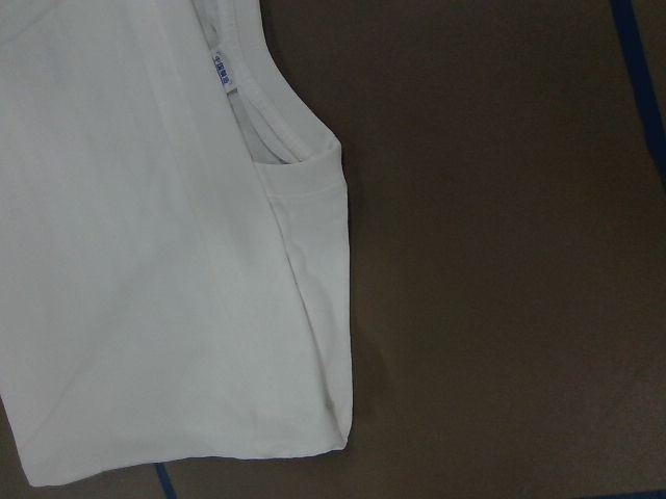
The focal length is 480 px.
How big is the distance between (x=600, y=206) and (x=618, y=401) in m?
0.118

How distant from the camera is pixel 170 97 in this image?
33.2 cm

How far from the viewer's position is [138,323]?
1.204 feet

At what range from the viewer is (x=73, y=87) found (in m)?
0.352

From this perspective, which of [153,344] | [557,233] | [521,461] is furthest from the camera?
[153,344]

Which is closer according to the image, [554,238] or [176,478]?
[554,238]

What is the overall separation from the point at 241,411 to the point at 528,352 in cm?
20.1

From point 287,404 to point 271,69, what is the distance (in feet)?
0.746

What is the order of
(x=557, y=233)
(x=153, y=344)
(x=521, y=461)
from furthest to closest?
(x=153, y=344), (x=521, y=461), (x=557, y=233)

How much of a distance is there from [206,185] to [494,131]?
191 millimetres

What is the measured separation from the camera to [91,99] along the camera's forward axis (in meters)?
0.350

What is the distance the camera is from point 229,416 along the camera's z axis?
1.159ft

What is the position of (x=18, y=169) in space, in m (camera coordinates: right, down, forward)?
(-0.248, -0.061, 0.377)

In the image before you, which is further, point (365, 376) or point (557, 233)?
point (365, 376)

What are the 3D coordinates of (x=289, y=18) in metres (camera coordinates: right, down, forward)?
(-0.028, -0.146, 0.304)

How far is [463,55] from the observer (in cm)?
28.1

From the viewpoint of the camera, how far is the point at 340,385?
327mm

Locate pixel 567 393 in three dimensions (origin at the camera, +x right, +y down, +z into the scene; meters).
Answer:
(0.142, 0.089, 0.293)

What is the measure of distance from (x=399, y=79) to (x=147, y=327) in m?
0.255

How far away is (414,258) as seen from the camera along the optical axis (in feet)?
1.002

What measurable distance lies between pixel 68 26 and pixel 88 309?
211 millimetres

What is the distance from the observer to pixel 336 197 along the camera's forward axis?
31.0cm

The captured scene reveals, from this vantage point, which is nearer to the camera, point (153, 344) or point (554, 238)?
point (554, 238)
